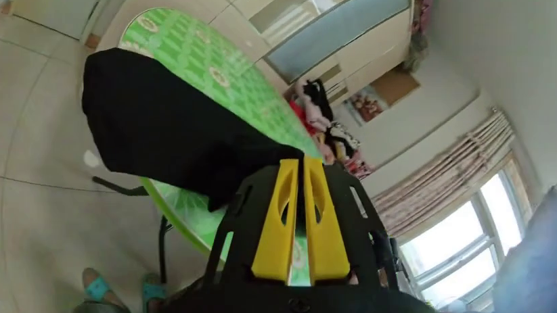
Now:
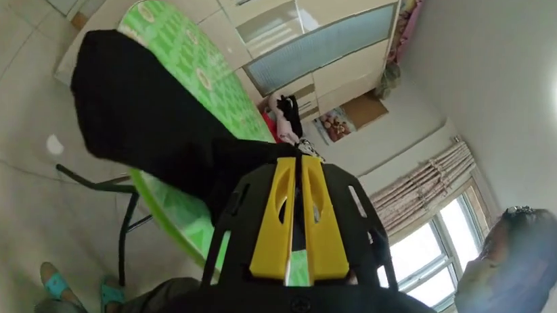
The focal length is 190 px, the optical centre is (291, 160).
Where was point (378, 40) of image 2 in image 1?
[399, 11]
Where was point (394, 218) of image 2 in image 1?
[433, 197]
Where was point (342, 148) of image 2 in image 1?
[375, 128]
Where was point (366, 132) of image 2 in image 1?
[399, 109]
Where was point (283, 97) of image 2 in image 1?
[309, 81]
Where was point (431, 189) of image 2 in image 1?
[471, 165]
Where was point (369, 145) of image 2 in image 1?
[403, 122]
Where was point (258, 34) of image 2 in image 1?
[273, 22]
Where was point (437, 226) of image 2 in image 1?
[478, 204]
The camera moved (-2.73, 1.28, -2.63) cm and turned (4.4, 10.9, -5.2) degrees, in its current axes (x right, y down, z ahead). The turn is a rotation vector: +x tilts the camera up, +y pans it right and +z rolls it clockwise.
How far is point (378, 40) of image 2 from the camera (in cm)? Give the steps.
Match in image 1: (399, 11)
Lens distortion: too large to triangulate
Estimated depth ≈ 186.4 cm
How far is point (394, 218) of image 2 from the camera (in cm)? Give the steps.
Match in image 1: (433, 197)
Lens distortion: too large to triangulate
Estimated depth ≈ 238.2 cm
